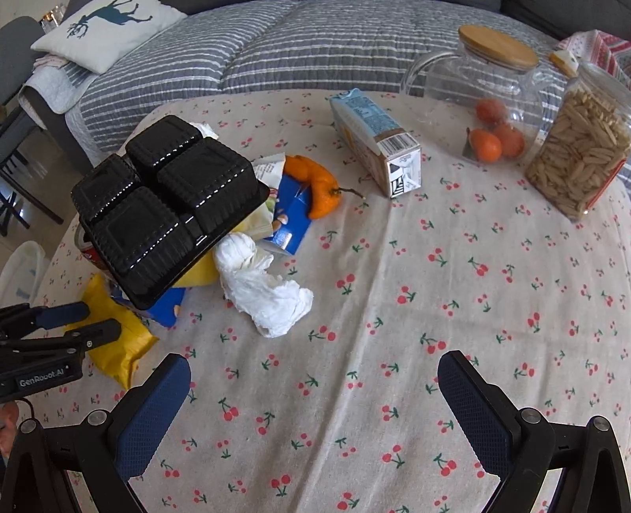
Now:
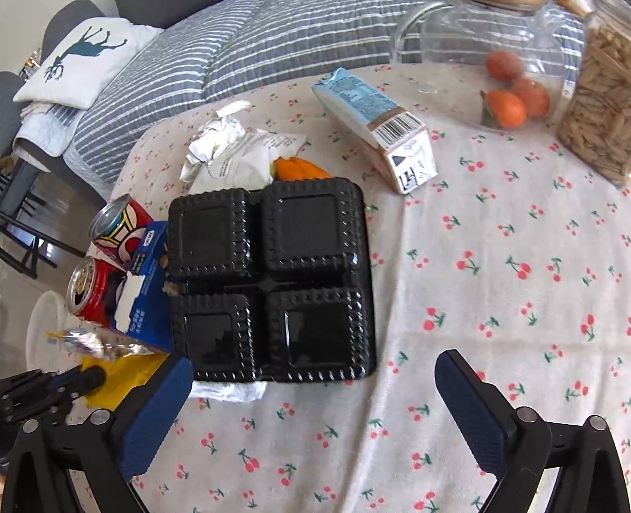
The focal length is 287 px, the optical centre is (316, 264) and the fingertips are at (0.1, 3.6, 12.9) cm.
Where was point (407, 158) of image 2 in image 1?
[401, 168]
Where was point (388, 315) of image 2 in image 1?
[369, 287]
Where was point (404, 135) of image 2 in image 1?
[402, 150]
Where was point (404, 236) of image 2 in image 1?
[388, 229]
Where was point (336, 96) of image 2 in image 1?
[351, 110]
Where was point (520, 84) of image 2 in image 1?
[501, 128]
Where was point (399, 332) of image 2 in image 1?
[377, 302]
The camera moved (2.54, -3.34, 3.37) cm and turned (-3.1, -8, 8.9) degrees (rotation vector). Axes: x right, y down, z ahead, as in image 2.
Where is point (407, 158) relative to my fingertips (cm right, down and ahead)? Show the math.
Same point in image 1: (401, 168)
Lens distortion: small
With the camera's turn undone = (401, 168) rotated by (3.1, 8, -8.9) degrees = (430, 129)
Disparity in y = 129 − 158 = -29 px
Pixels from centre = 129 − 264 = -135 px
Depth = (focal length × move down − pixels from centre × move ahead) ÷ disparity = (287 × (-3.34) − (-135) × 3.37) ÷ (-29) = (-958.58 − (-454.95)) ÷ (-29) = -503.63 ÷ (-29) = 17.4 cm
Right of the camera ≈ 6.1 cm
Down from the camera ≈ -7.1 cm
From the fingertips = (right, down, depth) − fingertips = (6.1, -7.1, 17.4) − (0.1, 3.6, 12.9) = (6.0, -10.7, 4.5) cm
Between the fingers? no
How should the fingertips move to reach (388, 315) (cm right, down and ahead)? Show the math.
Same point in image 1: (369, 287)
Lens distortion: small
With the camera's turn undone = (369, 287) rotated by (3.1, 8, -8.9) degrees = (413, 260)
Disparity in y = 260 − 315 = -55 px
Pixels from centre = 260 − 264 = -4 px
Depth = (focal length × move down − pixels from centre × move ahead) ÷ disparity = (287 × (-3.34) − (-4) × 3.37) ÷ (-55) = (-958.58 − (-13.48)) ÷ (-55) = -945.1 ÷ (-55) = 17.2 cm
Right of the camera ≈ 4.4 cm
Down from the camera ≈ 3.2 cm
From the fingertips = (right, down, depth) − fingertips = (4.4, 3.2, 17.2) − (0.1, 3.6, 12.9) = (4.3, -0.4, 4.3) cm
Between the fingers? no
